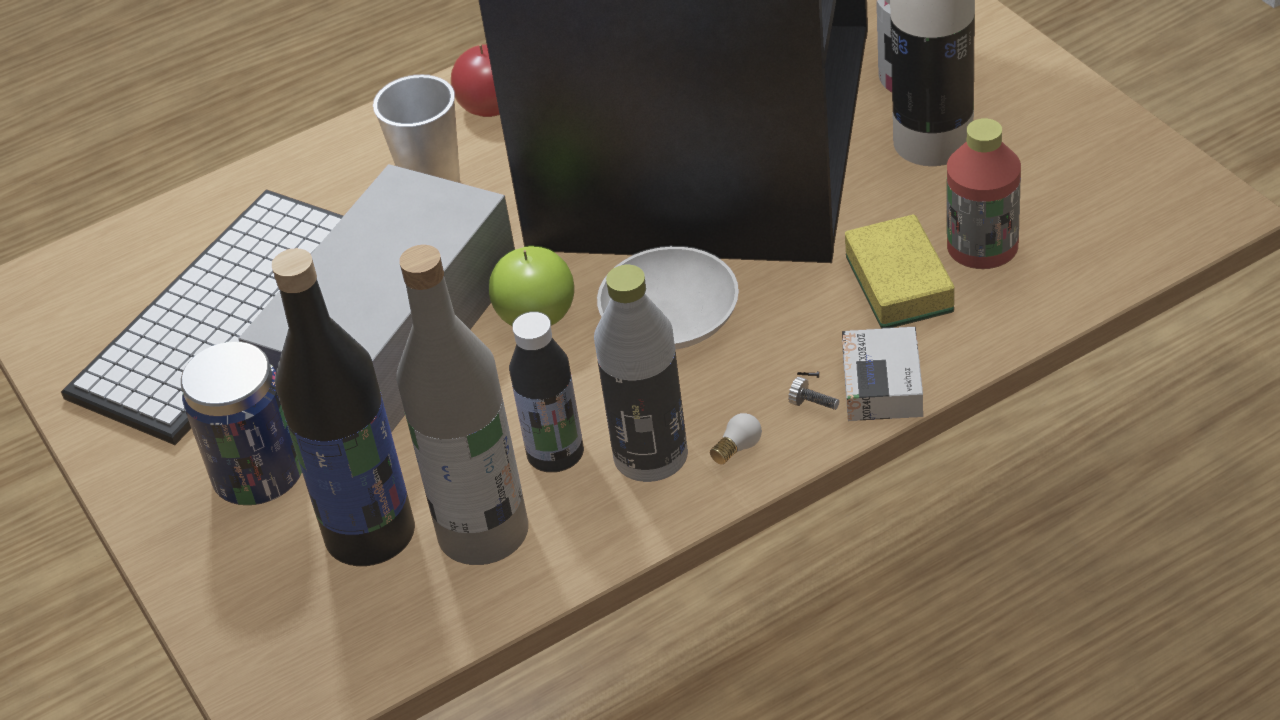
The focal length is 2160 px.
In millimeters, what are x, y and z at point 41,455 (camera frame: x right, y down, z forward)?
(-792, 126, 2864)

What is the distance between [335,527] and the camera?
1729mm

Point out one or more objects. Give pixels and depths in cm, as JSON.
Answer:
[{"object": "cup", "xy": [420, 125], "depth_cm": 198.5}, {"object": "sponge", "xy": [899, 272], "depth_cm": 189.4}]

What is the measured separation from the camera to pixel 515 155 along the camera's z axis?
6.326 ft

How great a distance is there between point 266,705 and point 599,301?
471 millimetres

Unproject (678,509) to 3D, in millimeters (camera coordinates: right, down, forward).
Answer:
(31, 122, 1768)

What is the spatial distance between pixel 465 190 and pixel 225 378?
0.31 meters

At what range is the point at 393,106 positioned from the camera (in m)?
2.04

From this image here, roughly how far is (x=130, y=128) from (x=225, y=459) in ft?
5.57

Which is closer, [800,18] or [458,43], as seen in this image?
[800,18]

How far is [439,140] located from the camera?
6.591 ft

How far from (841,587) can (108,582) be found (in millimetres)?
910

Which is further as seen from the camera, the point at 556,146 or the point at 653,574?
the point at 556,146

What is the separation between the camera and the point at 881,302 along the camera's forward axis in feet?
6.14

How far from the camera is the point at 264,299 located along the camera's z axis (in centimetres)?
197.4

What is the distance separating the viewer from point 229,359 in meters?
1.76

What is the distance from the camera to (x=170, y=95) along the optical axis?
11.154ft

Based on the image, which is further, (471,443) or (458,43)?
(458,43)
